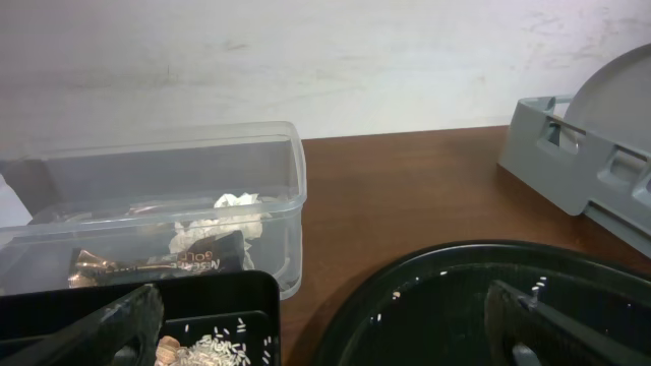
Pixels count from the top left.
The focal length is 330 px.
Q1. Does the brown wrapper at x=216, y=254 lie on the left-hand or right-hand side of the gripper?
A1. left

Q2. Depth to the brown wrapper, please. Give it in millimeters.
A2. around 283 millimetres

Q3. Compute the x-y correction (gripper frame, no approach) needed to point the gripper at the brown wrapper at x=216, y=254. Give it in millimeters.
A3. left by 94 millimetres, then down by 107 millimetres

